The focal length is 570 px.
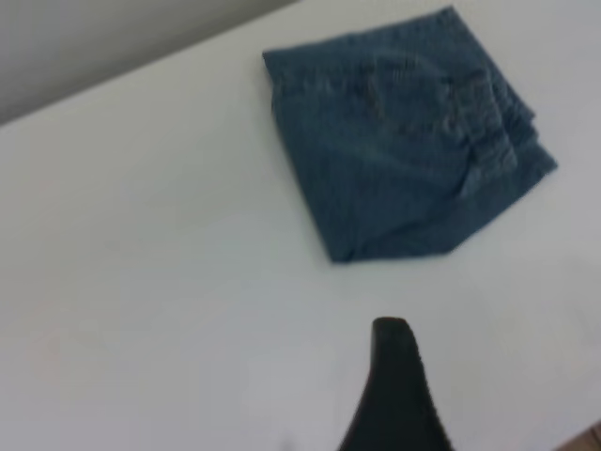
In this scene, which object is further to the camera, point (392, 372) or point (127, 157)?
point (127, 157)

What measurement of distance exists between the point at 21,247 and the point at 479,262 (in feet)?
1.564

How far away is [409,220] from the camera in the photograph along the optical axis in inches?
23.33

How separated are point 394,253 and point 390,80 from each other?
0.201 metres

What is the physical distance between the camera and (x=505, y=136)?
0.617 metres

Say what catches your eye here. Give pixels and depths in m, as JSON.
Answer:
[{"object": "pants", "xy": [394, 141], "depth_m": 0.622}]

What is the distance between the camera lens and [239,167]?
641mm

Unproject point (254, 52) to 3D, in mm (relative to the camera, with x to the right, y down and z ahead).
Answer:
(-63, -220, 703)

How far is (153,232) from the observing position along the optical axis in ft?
2.001

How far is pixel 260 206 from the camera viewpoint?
2.047 ft

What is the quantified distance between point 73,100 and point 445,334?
0.490 m

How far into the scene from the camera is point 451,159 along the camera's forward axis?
24.15 inches

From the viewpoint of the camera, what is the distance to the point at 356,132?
2.056 feet

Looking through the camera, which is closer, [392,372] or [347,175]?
[392,372]

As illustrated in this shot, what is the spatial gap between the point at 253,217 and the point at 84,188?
0.186 metres

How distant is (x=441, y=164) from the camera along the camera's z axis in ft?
2.003

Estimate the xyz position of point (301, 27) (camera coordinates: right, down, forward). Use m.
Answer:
(-0.006, -0.255, 0.718)
